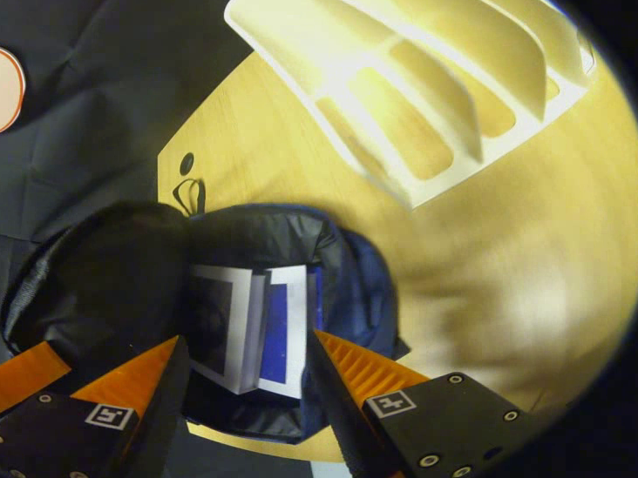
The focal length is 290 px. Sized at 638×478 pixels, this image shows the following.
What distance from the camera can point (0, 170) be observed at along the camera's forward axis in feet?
0.91

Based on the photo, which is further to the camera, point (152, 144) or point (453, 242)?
point (152, 144)

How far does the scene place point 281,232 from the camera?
0.29 metres

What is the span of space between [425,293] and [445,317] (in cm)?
3.3

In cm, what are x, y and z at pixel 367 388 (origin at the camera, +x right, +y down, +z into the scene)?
(2.4, 6.6, 9.5)

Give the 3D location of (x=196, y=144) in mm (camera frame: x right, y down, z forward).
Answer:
(-245, -226, 507)

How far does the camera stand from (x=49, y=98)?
9.90 inches

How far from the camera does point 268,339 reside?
0.28 m

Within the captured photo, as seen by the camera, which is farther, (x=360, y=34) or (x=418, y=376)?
(x=360, y=34)

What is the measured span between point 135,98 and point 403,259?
1.809 feet

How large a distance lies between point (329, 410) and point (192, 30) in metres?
0.54

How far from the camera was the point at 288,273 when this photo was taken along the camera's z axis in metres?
0.28

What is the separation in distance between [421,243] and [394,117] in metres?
0.15

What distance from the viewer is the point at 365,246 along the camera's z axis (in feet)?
0.84

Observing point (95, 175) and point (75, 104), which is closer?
point (75, 104)

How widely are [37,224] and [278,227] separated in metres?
0.70

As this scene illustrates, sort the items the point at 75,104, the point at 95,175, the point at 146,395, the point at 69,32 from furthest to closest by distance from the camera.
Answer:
the point at 95,175, the point at 75,104, the point at 69,32, the point at 146,395

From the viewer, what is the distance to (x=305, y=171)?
34.2cm

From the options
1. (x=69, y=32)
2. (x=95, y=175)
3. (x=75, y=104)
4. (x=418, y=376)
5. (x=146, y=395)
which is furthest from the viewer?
(x=95, y=175)

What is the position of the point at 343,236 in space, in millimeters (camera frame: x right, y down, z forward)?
(24, -2, 263)

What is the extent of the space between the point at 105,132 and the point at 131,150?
10.8cm

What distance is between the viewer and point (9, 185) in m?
0.32

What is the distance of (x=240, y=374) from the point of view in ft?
0.88
